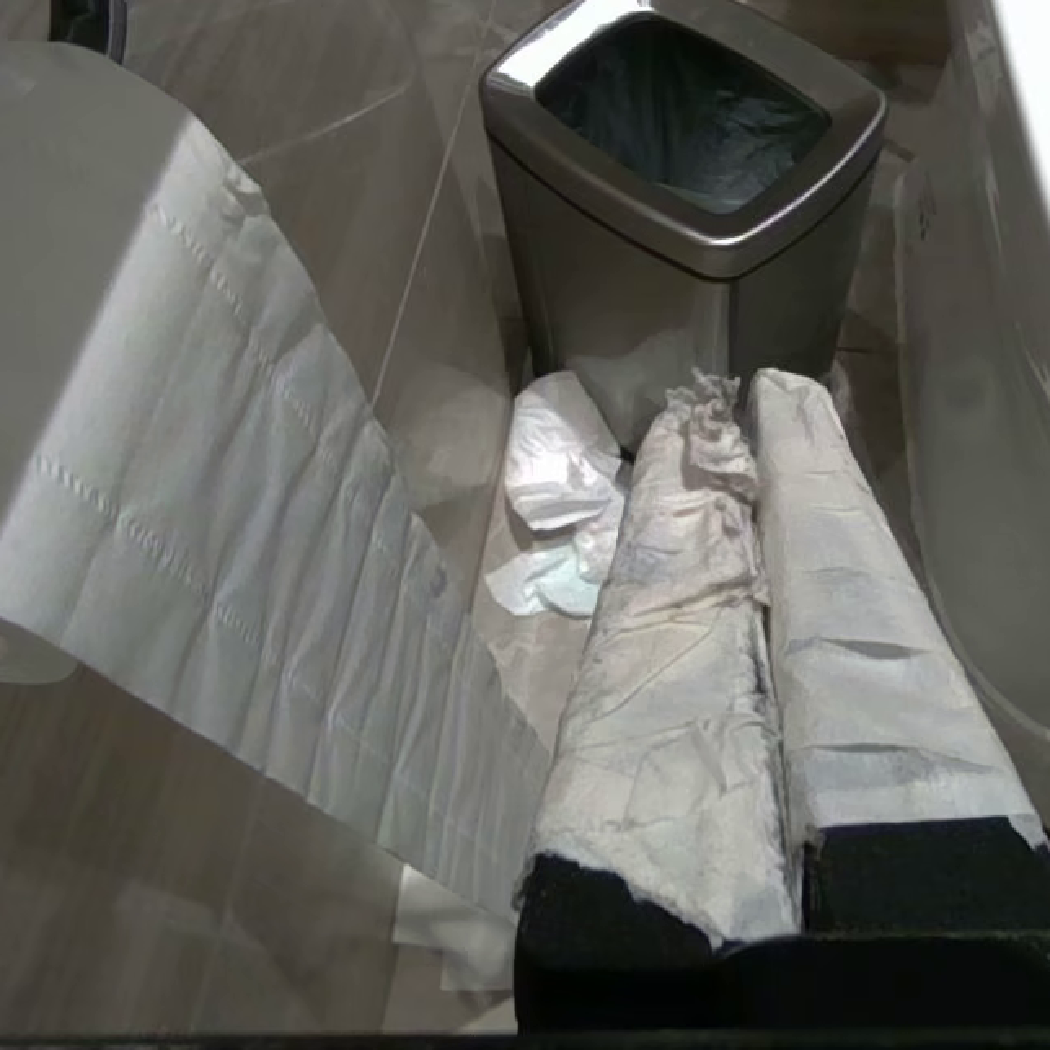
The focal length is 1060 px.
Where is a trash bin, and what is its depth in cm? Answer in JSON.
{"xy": [680, 126], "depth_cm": 76.0}
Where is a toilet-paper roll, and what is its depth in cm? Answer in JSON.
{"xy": [51, 441], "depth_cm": 17.8}
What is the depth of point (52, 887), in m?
0.342
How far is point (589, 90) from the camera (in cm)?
71.5
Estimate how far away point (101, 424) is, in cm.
18.8
